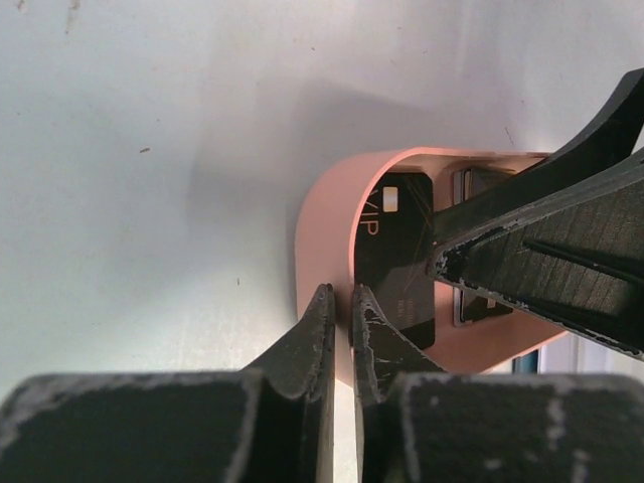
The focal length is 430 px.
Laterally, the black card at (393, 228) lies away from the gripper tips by 2.1 cm to the right.
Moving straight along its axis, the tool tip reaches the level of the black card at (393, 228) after 4.5 cm.
